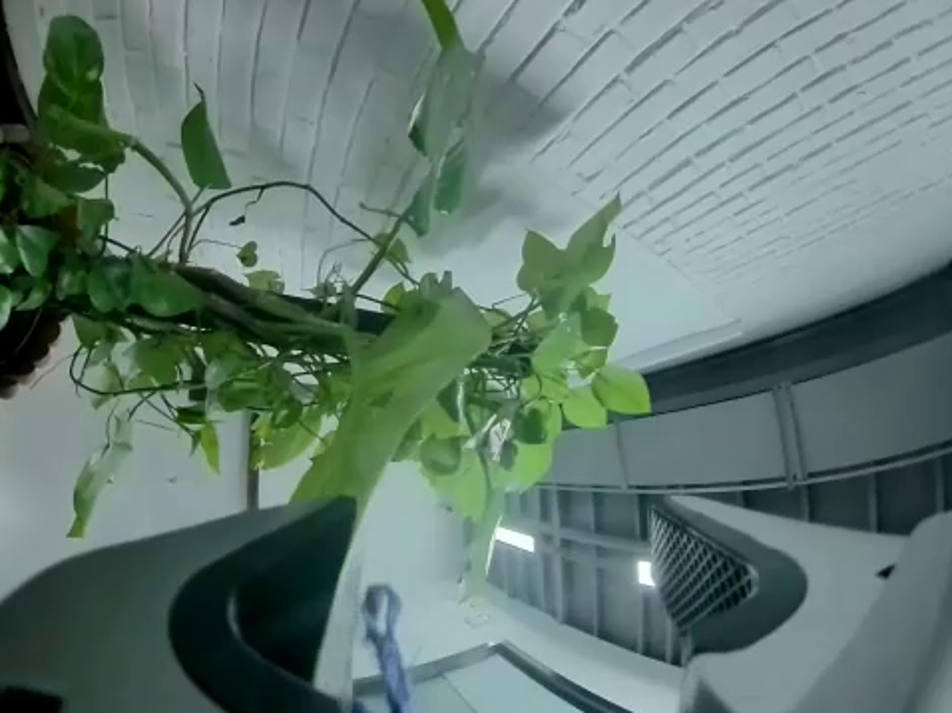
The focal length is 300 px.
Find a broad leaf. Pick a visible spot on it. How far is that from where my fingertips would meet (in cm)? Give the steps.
Where the fingertips would meet: at (527, 495), depth ≈ 11.0 cm
Broad leaf: at (620, 389), depth ≈ 70.1 cm
Ahead = object depth - fingertip depth = 70.1 - 11.0 = 59.1 cm
Right of the fingertips ≈ 26.8 cm
Down from the fingertips ≈ 2.4 cm
Straight-line distance = √(ahead² + right² + down²) = √(59.1² + 26.8² + 2.4²) = 64.9 cm
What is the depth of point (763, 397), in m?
1.57
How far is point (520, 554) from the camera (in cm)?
368.3
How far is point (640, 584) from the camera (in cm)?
208.2
